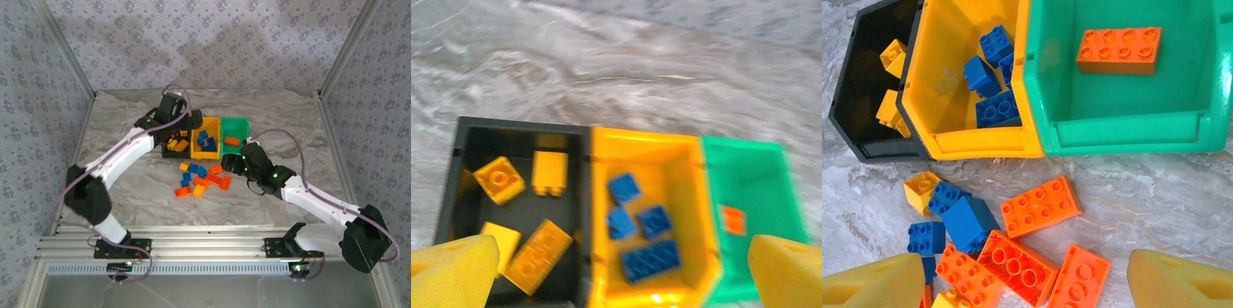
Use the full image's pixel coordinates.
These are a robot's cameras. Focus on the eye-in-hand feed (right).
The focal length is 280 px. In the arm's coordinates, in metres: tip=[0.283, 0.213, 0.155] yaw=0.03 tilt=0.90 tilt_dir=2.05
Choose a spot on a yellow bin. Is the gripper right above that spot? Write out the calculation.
Yellow bin: at (947, 75)
Spot straight below the gripper: (1112, 259)
Error right in the image ≈ -0.133 m
Error up in the image ≈ 0.181 m
Image right, in the arm's axes = (cos(yaw), sin(yaw)) = (cos(0.03), sin(0.03)) = (1.000, 0.030)
Image up, in the arm's axes = (-sin(yaw), cos(yaw)) = (-0.030, 1.000)
Move = error right · image right + error up · image up = -0.133 · (1.000, 0.030) + 0.181 · (-0.030, 1.000) = (-0.138, 0.177) m
New position = tip + move = (0.283, 0.213) + (-0.138, 0.177) = (0.145, 0.390) m
Distance to move = √((-0.138)² + 0.177²) = 0.224 m
Lined up (within 0.02 m)? 0.224 ≥ 0.02, so no
